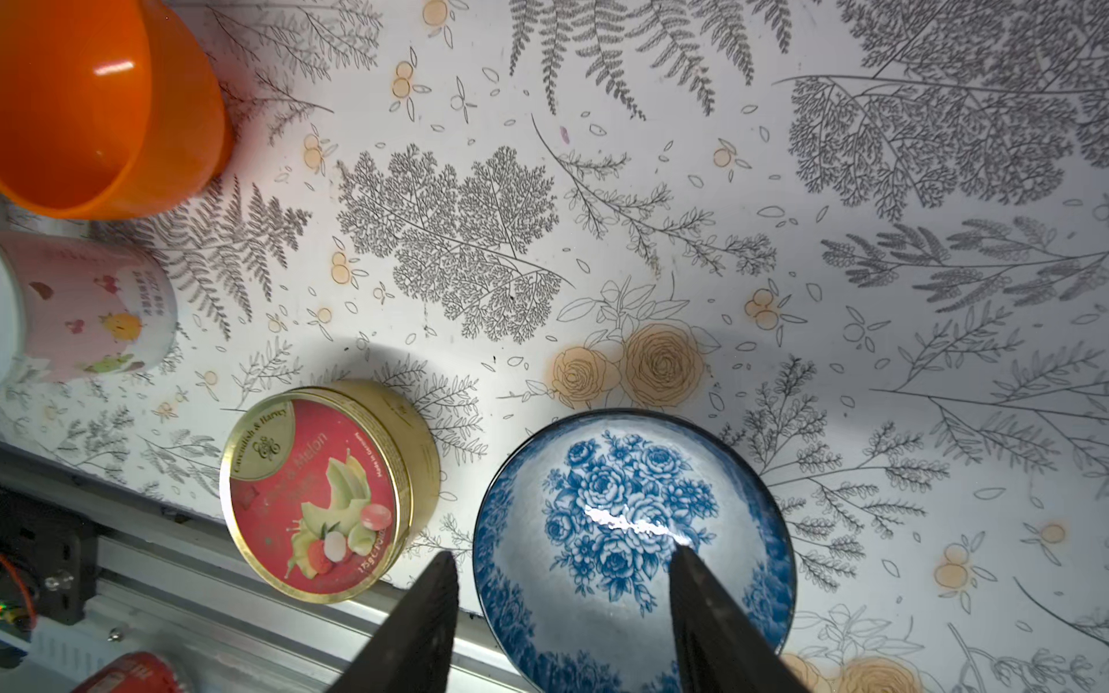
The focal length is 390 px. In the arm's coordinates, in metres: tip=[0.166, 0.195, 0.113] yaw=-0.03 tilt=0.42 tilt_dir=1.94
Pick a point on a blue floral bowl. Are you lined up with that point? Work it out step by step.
Blue floral bowl: at (621, 482)
Spot straight below the gripper: (595, 448)
Error right in the picture ≈ 0.013 m
Error up in the picture ≈ -0.017 m
Picture right, in the arm's axes = (cos(yaw), sin(yaw)) = (cos(-0.03), sin(-0.03)) = (1.000, -0.030)
Picture up, in the arm's axes = (-sin(yaw), cos(yaw)) = (0.030, 1.000)
Move = error right × picture right + error up × picture up = 0.013 × (1.000, -0.030) + (-0.017) × (0.030, 1.000) = (0.012, -0.017) m
Goal = tip + move = (0.166, 0.195) + (0.012, -0.017) = (0.178, 0.178) m
Length of the move = √(0.012² + (-0.017)²) = 0.021 m
Lined up (within 0.02 m)? 0.021 ≥ 0.02, so no
